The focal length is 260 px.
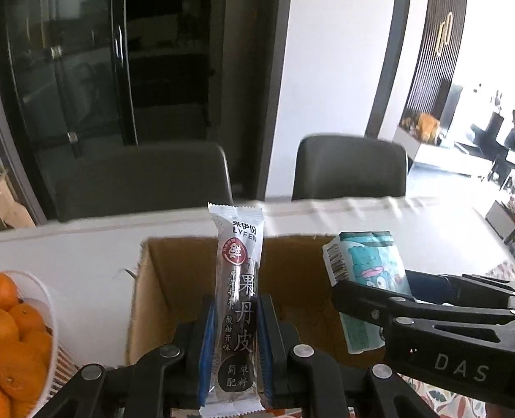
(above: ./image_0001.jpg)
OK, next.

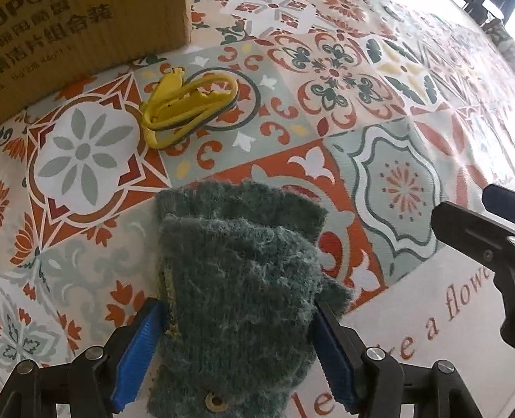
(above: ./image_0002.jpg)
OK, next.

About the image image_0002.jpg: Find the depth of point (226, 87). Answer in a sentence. It's roughly 15.6 centimetres from the lens.
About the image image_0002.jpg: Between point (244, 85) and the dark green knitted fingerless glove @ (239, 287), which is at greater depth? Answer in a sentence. Point (244, 85) is the farther one.
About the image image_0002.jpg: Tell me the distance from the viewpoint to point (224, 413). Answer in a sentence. Its depth is about 8.8 centimetres.
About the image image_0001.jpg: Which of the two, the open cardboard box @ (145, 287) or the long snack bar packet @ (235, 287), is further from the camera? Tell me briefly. The open cardboard box.
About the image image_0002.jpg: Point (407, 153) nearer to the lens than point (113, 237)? no
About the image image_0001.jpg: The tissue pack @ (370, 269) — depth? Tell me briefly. About 13.8 centimetres from the camera.
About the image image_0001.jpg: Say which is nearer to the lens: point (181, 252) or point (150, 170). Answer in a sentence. Point (181, 252) is in front.
